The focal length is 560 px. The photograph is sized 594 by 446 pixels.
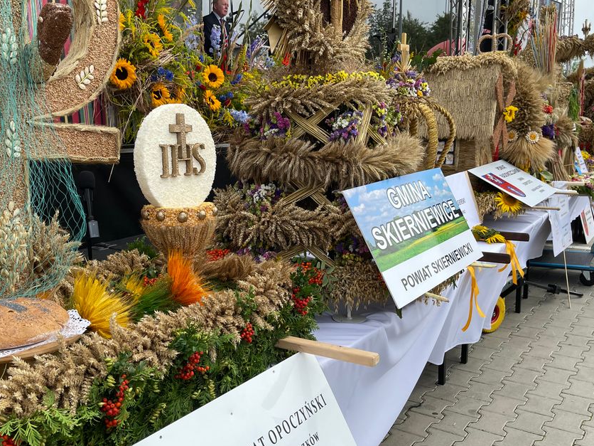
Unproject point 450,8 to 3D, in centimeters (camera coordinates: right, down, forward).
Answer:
(231, -323, 862)

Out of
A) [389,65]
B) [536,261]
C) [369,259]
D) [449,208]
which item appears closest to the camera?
[369,259]

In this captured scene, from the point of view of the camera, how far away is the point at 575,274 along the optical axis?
603cm

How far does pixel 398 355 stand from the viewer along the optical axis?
221 centimetres

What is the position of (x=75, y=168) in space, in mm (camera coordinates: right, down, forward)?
(-1341, -332, 3314)

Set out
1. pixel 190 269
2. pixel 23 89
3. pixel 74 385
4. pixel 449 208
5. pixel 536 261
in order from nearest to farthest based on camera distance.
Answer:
pixel 74 385, pixel 23 89, pixel 190 269, pixel 449 208, pixel 536 261

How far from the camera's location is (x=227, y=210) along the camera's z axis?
7.12 ft

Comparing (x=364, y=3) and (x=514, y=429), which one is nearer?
(x=364, y=3)

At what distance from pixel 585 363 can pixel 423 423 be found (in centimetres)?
150

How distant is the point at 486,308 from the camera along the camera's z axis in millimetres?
3402

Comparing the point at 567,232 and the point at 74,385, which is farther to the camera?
the point at 567,232

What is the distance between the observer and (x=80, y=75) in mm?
1426

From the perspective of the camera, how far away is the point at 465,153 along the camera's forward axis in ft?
13.5

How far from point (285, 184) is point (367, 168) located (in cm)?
31

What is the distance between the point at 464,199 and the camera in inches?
131

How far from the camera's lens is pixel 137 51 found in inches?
129

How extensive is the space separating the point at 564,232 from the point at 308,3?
12.3 ft

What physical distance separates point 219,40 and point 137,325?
11.4 ft

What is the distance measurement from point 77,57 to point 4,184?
0.39 meters

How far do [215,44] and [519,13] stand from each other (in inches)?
179

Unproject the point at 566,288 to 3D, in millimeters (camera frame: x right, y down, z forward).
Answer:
(2559, 622, 5530)

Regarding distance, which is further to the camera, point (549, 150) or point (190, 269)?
point (549, 150)

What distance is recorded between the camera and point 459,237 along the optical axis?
2464mm
